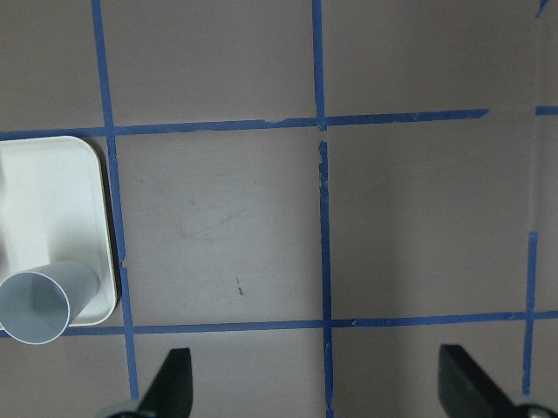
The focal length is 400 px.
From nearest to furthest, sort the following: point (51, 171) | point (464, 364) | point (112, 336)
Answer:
point (464, 364) < point (51, 171) < point (112, 336)

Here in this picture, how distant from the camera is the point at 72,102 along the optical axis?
0.455 metres

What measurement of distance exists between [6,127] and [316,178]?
35.8 centimetres

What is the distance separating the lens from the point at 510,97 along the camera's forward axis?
446mm

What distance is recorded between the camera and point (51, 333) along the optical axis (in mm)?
414

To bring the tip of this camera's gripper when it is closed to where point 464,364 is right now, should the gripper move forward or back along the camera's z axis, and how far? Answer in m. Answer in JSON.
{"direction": "back", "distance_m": 0.032}

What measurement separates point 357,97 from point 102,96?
11.25 inches

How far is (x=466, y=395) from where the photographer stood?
124 millimetres

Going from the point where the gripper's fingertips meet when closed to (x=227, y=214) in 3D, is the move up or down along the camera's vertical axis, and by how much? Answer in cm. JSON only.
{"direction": "up", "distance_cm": 5.3}

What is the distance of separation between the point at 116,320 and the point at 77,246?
0.101 metres

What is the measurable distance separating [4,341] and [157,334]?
0.191 m

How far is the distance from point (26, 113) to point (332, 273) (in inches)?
15.58

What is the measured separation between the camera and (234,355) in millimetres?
495

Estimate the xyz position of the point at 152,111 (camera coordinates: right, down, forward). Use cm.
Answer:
(-14.5, -11.1, 45.5)

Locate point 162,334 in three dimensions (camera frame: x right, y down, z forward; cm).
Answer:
(-14.5, 15.2, 49.3)

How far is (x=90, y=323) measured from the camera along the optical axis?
0.481 metres

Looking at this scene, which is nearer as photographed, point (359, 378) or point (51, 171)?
point (51, 171)

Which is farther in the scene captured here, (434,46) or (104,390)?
(104,390)

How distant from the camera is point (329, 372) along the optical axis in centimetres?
49.6

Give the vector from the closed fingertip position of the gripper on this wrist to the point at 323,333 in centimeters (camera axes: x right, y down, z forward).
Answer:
(3.9, 9.1, 32.9)

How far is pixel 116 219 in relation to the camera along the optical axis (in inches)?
18.65

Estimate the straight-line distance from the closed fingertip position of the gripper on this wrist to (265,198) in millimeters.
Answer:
316

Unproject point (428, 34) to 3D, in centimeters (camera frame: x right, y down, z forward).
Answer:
(15.9, -19.1, 43.8)

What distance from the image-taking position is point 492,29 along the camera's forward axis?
1.430 feet

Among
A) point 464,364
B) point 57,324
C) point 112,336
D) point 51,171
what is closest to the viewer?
point 464,364

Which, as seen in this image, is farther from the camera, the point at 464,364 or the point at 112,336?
the point at 112,336

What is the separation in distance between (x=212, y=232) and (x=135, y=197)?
0.098 metres
